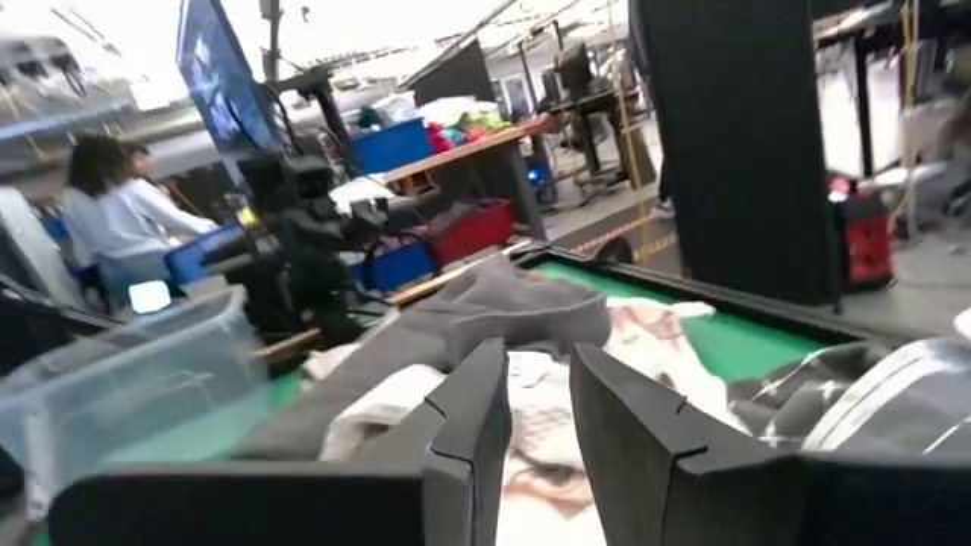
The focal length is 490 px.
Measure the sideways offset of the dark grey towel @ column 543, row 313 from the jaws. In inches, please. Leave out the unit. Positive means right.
+1.0
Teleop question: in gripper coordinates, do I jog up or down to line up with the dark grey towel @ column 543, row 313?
down
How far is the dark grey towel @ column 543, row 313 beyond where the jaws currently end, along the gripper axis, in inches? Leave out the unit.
9.4
